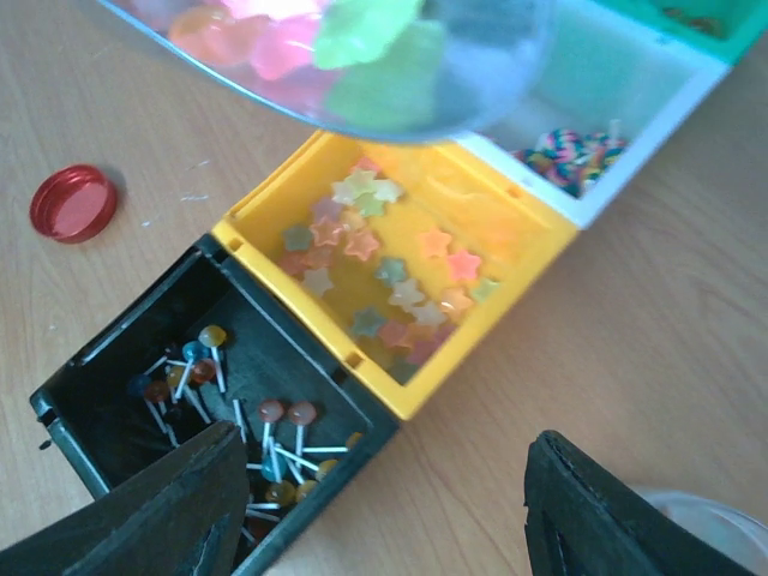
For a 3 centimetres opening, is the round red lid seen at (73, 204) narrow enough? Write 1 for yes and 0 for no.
0
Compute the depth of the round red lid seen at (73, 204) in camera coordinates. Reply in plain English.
The round red lid seen at (73, 204) sits about 36.7 centimetres away.
